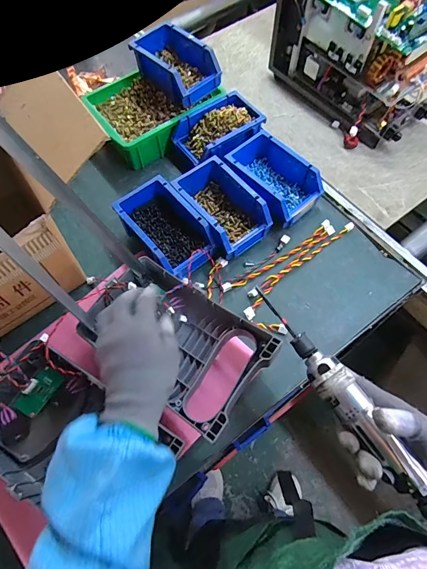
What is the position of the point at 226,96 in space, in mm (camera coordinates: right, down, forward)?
(26, -367, 682)

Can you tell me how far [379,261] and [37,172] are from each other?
53.7cm

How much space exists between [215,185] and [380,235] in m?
0.320

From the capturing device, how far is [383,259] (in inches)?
23.96

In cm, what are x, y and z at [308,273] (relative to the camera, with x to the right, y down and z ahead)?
(16.2, -1.8, 59.9)

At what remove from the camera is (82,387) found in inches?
19.58

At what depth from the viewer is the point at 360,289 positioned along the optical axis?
0.588m

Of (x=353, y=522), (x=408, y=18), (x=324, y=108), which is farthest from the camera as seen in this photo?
(x=353, y=522)

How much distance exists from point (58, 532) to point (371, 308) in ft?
1.657

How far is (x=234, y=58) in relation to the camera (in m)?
0.876

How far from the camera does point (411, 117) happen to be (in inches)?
28.45

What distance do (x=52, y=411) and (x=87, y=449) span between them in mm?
229

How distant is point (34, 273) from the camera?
381mm

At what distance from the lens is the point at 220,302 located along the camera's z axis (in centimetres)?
58.0

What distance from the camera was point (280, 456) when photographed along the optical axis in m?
1.160

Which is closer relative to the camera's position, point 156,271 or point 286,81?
point 156,271

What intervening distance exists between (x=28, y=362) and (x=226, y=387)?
282mm

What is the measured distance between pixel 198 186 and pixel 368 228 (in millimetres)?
327

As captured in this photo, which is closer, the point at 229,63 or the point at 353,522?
the point at 229,63

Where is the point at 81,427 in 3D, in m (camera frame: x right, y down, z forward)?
(-0.121, 0.131, 0.321)

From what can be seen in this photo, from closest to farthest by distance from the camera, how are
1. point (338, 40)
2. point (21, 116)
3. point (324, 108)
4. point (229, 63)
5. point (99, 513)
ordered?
point (99, 513) → point (21, 116) → point (338, 40) → point (324, 108) → point (229, 63)

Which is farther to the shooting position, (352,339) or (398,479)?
(352,339)

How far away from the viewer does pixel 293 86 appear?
78.9cm
